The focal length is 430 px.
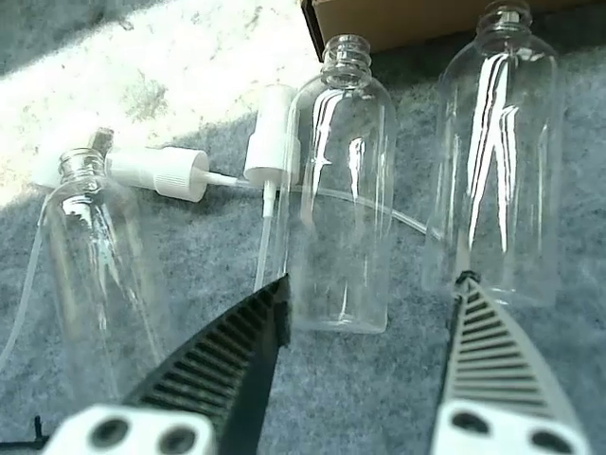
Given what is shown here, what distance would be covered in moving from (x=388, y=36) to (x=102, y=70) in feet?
0.496

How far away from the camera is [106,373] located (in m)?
0.192

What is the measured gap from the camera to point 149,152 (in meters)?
0.190

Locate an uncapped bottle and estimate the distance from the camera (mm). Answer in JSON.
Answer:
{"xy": [341, 190], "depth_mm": 184}

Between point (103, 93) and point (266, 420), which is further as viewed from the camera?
point (103, 93)

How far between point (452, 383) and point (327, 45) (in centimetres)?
14.1

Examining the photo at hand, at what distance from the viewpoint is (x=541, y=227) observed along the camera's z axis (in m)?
0.163

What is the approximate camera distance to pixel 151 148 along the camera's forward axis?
211 mm

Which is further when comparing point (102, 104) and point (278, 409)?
point (102, 104)

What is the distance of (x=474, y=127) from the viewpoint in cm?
16.0

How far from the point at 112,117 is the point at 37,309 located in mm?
102

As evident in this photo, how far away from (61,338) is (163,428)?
0.510 ft

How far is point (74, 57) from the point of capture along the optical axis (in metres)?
0.236

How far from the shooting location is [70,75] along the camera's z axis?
23.4cm

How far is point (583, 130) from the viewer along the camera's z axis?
0.166m

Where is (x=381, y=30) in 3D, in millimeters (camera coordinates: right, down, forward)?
(33, -81, 178)

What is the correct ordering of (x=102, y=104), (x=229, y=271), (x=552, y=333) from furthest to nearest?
(x=102, y=104) > (x=229, y=271) > (x=552, y=333)

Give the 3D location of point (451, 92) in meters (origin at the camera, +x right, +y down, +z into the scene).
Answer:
(0.063, -0.057, 0.183)
